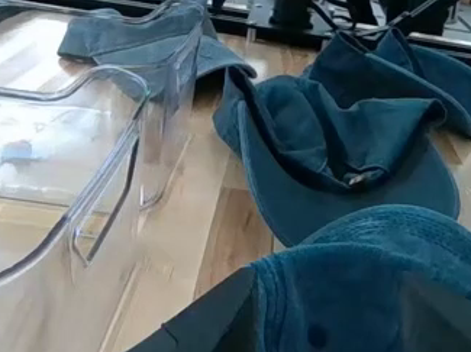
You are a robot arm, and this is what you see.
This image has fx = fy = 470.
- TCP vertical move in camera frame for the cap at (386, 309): Down
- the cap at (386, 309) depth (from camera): 20.4 centimetres
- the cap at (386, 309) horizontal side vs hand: Right
